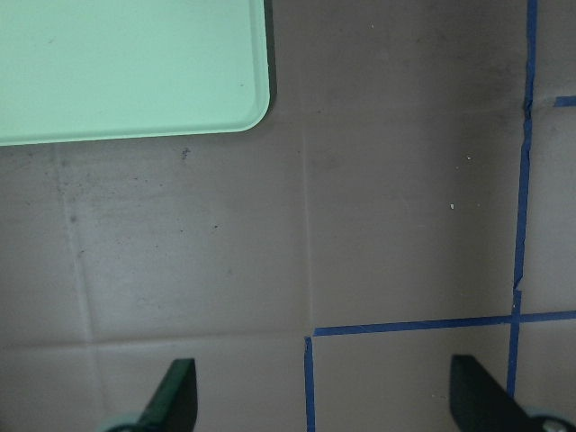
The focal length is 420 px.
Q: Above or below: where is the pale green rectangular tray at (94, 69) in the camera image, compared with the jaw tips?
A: Above.
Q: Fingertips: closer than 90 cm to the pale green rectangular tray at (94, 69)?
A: Yes.
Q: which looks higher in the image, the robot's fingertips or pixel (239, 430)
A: The robot's fingertips.
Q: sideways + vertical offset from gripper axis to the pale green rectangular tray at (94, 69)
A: 20.5 cm to the left and 17.8 cm up.
